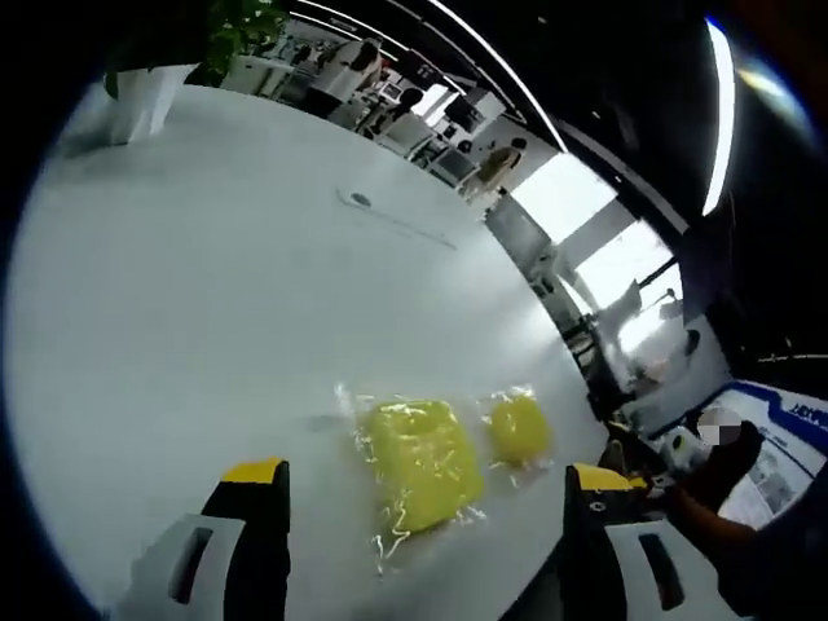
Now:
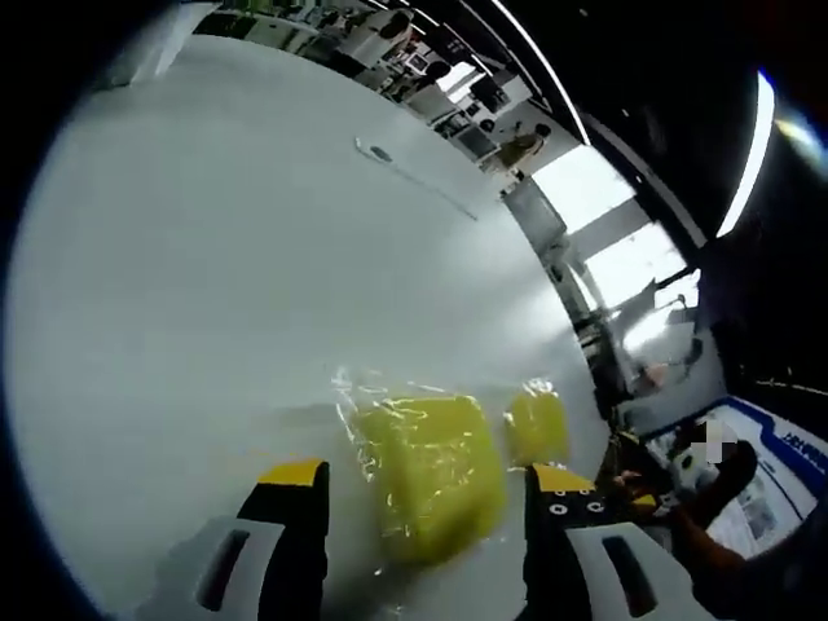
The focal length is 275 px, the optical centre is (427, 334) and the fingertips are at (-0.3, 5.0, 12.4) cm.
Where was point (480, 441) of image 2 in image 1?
[451, 434]
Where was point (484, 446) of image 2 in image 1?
[455, 438]
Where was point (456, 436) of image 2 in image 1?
[429, 429]
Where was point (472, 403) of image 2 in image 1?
[445, 406]
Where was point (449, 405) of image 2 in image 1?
[425, 408]
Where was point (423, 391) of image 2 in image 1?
[408, 400]
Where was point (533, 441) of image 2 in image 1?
[514, 439]
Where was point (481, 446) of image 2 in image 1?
[453, 438]
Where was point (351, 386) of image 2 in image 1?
[349, 395]
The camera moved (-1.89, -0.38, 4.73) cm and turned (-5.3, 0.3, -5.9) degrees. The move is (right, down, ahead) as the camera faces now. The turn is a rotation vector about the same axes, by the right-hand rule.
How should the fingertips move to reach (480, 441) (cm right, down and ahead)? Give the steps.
Match in image 1: (451, 434)
Lens distortion: too large to triangulate
Estimated depth ≈ 15.3 cm
Right of the camera ≈ 3.2 cm
Down from the camera ≈ 6.4 cm
Offset = (right, down, depth) - fingertips = (3.2, 6.4, 15.3) - (-0.3, 5.0, 12.4) = (3.5, 1.4, 2.9) cm
Would closing now pinch that exact spot? no
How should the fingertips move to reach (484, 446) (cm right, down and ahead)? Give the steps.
Match in image 1: (455, 438)
Lens distortion: too large to triangulate
Estimated depth ≈ 15.3 cm
Right of the camera ≈ 3.4 cm
Down from the camera ≈ 6.8 cm
Offset = (right, down, depth) - fingertips = (3.4, 6.8, 15.3) - (-0.3, 5.0, 12.4) = (3.7, 1.8, 2.9) cm
Would closing now pinch that exact spot? no
